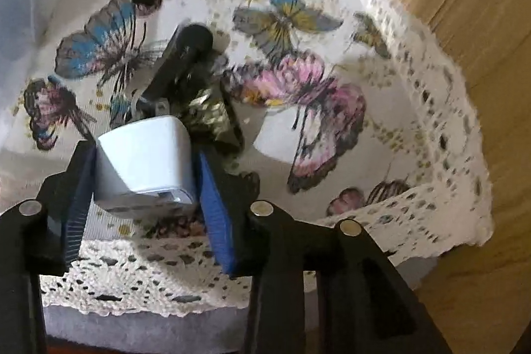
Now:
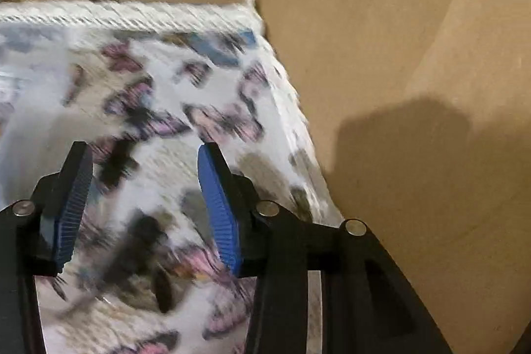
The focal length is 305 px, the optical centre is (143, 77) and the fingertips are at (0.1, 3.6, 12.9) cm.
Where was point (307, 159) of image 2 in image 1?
out of view
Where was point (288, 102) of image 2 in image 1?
out of view
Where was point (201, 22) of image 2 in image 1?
out of view
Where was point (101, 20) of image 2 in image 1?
out of view
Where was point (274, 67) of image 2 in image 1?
out of view
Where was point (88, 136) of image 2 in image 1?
out of view
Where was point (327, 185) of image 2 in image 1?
[402, 2]
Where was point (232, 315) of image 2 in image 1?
[321, 152]
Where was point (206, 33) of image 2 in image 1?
out of view
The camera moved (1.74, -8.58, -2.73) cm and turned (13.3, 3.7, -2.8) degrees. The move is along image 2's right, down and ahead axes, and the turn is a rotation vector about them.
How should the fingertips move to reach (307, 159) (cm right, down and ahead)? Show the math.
Same point in image 1: out of view, so can't triangulate
Estimated depth ≈ 21.6 cm
Right of the camera ≈ 13.4 cm
Down from the camera ≈ 6.7 cm
Offset = (right, down, depth) − fingertips = (13.4, 6.7, 21.6) − (0.1, 3.6, 12.9) = (13.3, 3.1, 8.7) cm
Between the fingers? no
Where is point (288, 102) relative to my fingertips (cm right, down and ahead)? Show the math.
Same point in image 1: out of view, so can't triangulate
Estimated depth ≈ 25.5 cm
Right of the camera ≈ 13.2 cm
Down from the camera ≈ 2.3 cm
Offset = (right, down, depth) − fingertips = (13.2, 2.3, 25.5) − (0.1, 3.6, 12.9) = (13.1, -1.3, 12.6) cm
Between the fingers? no
